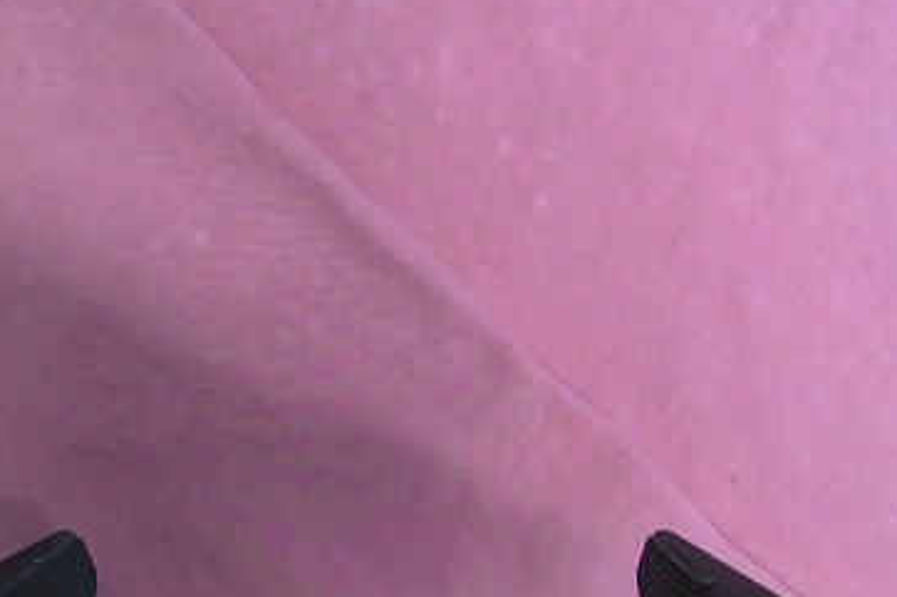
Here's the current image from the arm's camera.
Are you pointing at the pink t-shirt at (x=363, y=226) closely enough that the miss is under 30 millimeters?
(A) No
(B) Yes
=> (B)
How far ahead of the fingertips, along the gripper's axis, is the pink t-shirt at (x=363, y=226)?
(A) 16 millimeters
(B) 31 millimeters
(C) 117 millimeters
(D) 60 millimeters
=> (D)
